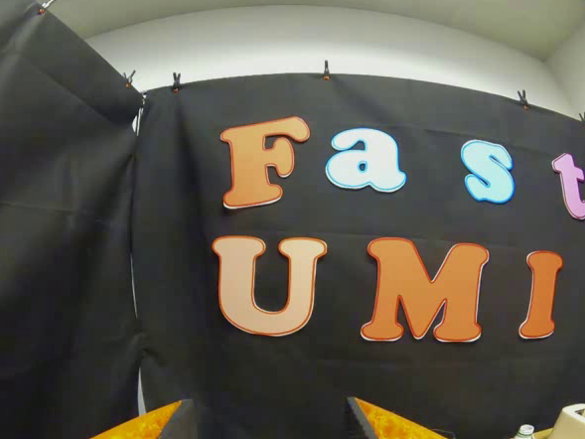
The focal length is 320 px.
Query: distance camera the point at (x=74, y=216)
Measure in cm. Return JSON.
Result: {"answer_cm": 67.6}
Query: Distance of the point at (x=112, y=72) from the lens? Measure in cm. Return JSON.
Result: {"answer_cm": 82.7}
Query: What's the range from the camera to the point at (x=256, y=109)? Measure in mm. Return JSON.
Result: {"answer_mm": 1004}
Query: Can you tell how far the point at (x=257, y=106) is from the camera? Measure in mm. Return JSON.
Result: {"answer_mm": 1008}
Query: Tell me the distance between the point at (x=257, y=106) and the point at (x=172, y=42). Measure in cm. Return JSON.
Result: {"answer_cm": 58.3}
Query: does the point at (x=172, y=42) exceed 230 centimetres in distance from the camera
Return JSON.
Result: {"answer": false}
